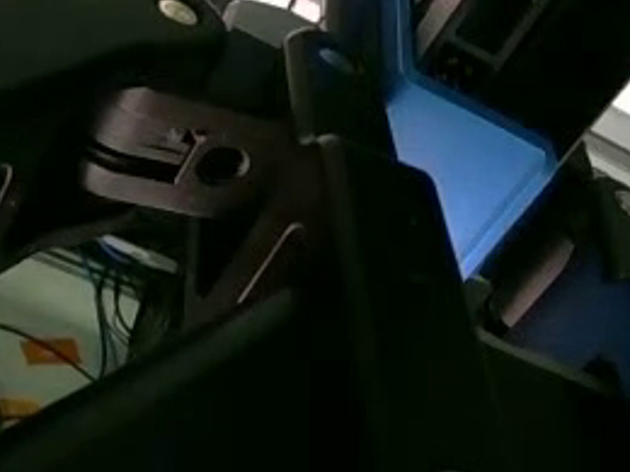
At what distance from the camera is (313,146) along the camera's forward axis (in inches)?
3.84

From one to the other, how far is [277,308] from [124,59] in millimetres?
33

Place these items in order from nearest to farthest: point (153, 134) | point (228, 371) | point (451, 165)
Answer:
point (228, 371), point (153, 134), point (451, 165)

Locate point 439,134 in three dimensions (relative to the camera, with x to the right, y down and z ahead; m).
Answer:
(0.017, -0.014, 0.127)

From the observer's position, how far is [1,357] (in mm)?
1527

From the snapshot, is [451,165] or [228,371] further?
[451,165]

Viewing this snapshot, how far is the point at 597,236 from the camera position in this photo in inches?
4.59

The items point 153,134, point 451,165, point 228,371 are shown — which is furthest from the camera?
point 451,165

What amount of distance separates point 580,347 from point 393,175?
0.032 metres

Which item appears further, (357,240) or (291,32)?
(291,32)

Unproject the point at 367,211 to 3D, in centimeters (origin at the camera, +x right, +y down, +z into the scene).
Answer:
(0.5, -0.2, 9.0)

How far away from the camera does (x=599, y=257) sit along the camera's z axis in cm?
11.4

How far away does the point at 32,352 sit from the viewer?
1512 millimetres

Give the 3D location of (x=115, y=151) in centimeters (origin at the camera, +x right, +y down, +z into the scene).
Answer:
(-2.2, -1.0, 10.8)

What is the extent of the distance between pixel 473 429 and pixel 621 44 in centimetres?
6.4

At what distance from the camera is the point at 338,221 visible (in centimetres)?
8.8

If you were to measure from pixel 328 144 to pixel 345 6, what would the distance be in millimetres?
47

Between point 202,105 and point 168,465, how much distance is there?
51 millimetres

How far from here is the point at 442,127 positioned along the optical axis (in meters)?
0.126

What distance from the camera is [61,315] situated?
1468mm

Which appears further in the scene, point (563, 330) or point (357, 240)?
point (563, 330)

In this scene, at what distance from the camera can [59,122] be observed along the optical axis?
3.80 inches
